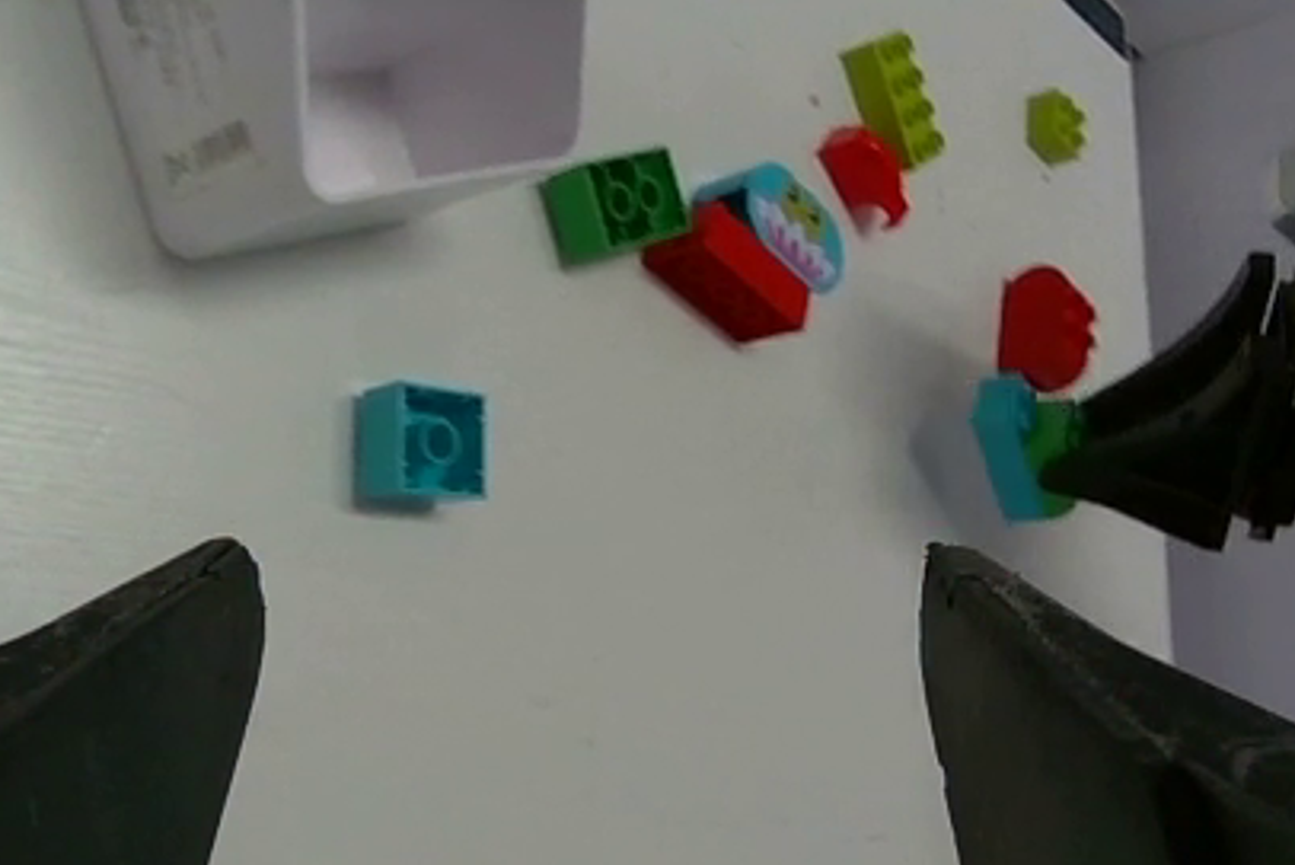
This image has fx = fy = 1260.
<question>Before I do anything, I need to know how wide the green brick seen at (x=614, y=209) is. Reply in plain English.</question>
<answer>My estimate is 32 mm.</answer>
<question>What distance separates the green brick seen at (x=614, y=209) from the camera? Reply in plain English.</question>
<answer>It's 435 mm away.</answer>
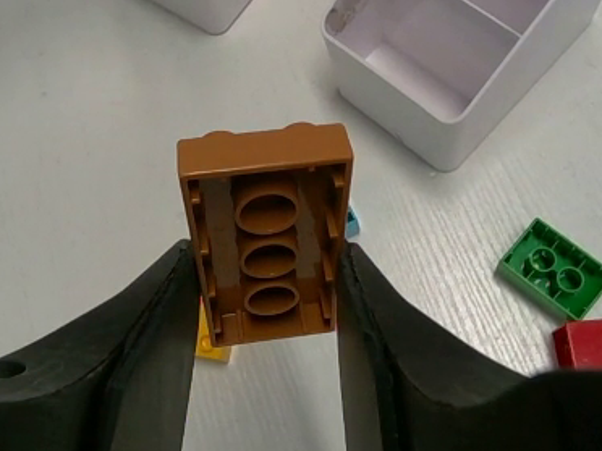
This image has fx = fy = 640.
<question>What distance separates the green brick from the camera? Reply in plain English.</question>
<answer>It's 324 mm away.</answer>
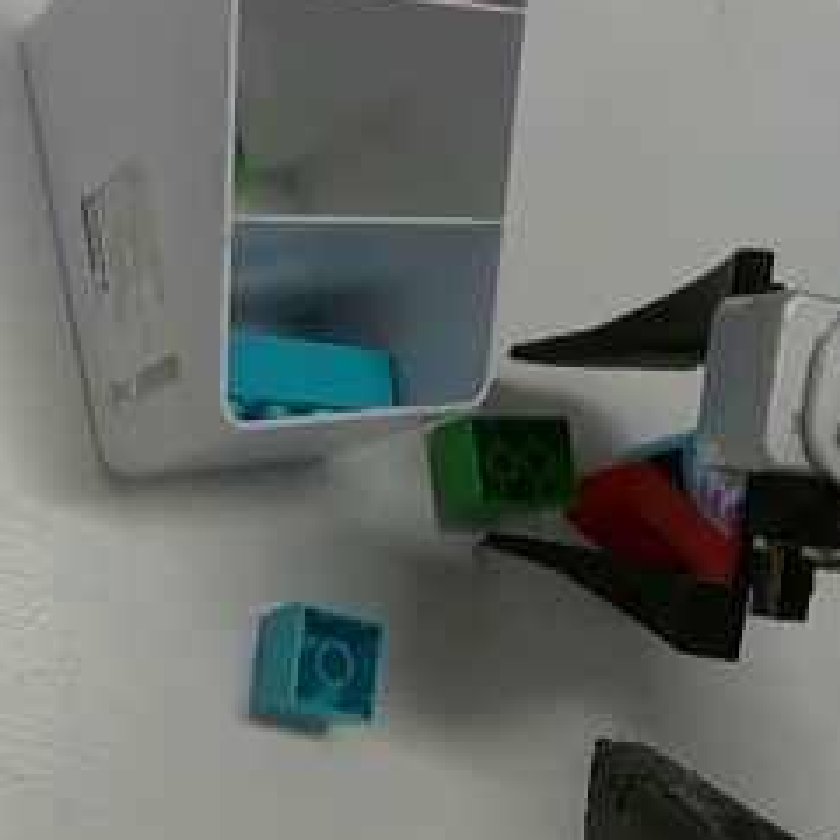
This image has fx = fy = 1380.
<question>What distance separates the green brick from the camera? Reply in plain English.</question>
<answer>It's 478 mm away.</answer>
